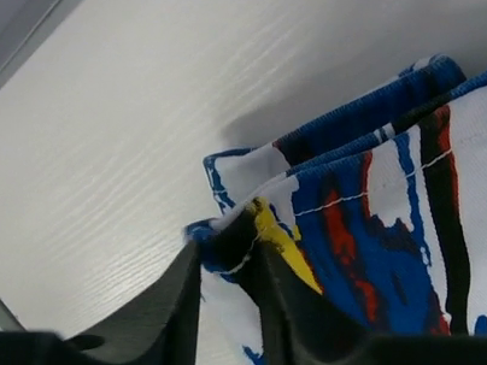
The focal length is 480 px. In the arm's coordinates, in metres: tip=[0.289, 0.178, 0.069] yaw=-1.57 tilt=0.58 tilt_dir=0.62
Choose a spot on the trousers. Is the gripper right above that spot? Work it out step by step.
Trousers: pixel (479, 184)
Where the gripper would land: (230, 254)
Gap right in the image ≈ 0.071 m
Gap up in the image ≈ 0.021 m
Image right, in the arm's axes = (cos(yaw), sin(yaw)) = (cos(-1.57), sin(-1.57)) = (0.001, -1.000)
Image up, in the arm's axes = (-sin(yaw), cos(yaw)) = (1.000, 0.001)
Move = gap right × image right + gap up × image up = 0.071 × (0.001, -1.000) + 0.021 × (1.000, 0.001) = (0.021, -0.071) m
New position = tip + move = (0.289, 0.178) + (0.021, -0.071) = (0.310, 0.107) m
Distance to move = √(0.021² + (-0.071)²) = 0.074 m
Lined up (within 0.02 m)? 0.074 ≥ 0.02, so no
